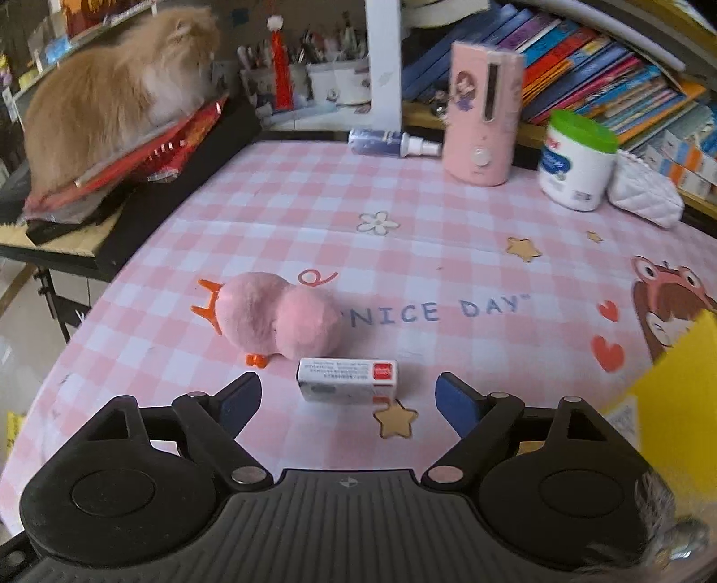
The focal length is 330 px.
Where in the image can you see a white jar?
(575, 167)

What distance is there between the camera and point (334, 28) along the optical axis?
49.8 centimetres

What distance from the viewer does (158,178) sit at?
33.5 centimetres

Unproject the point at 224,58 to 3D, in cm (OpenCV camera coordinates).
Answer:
(-26.0, -51.5, 55.2)

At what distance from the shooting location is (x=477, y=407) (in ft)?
0.31

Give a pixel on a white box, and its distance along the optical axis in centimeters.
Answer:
(340,389), 17.8 centimeters

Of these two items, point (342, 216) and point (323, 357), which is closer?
point (323, 357)

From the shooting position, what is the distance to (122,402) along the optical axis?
0.07 metres

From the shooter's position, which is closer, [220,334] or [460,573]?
[460,573]

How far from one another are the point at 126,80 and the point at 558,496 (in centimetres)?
55.7

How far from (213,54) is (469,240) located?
1.478 ft

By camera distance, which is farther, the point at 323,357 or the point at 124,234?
the point at 124,234

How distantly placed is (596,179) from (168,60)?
0.55m

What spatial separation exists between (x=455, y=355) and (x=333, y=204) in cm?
19.8

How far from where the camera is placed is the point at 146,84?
333mm

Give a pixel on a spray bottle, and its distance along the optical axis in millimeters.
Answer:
(385,143), 381 millimeters

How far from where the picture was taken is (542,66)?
325 millimetres

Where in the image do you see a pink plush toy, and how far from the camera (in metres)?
(277,314), 0.186 metres

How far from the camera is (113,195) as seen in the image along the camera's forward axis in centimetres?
32.9

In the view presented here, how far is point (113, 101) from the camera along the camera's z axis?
0.32 metres

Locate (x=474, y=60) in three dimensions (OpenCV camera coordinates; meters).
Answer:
(0.124, -0.230, 0.247)

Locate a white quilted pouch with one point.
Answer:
(645, 197)
